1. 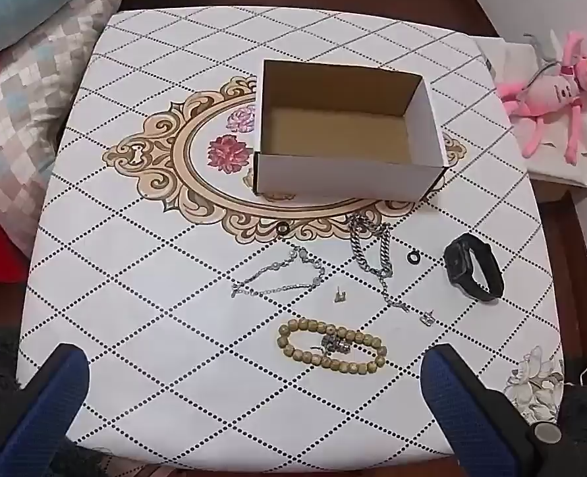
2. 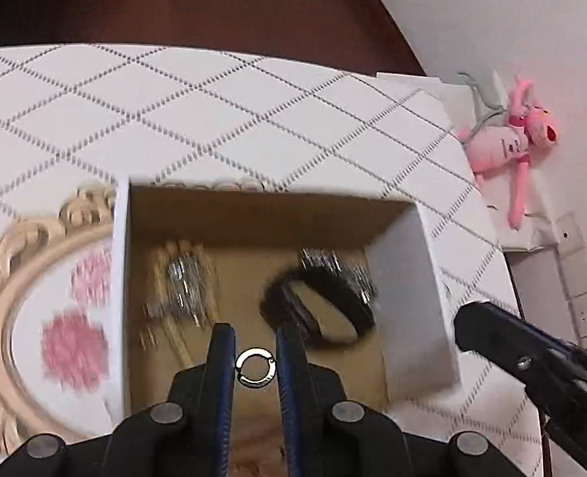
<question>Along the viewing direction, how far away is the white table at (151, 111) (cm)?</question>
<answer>approx. 29.3 cm</answer>
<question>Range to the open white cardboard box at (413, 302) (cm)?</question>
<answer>approx. 24.8 cm</answer>
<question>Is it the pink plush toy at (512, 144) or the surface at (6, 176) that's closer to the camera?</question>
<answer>the surface at (6, 176)</answer>
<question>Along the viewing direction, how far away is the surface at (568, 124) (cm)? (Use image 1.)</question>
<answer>approx. 80.5 cm</answer>
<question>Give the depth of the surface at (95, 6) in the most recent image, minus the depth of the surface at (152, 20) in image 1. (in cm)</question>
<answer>43.3 cm</answer>
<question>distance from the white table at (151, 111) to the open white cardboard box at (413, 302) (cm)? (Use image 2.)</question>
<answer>approx. 23.8 cm</answer>
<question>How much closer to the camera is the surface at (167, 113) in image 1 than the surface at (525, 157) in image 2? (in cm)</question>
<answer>32.9 cm</answer>
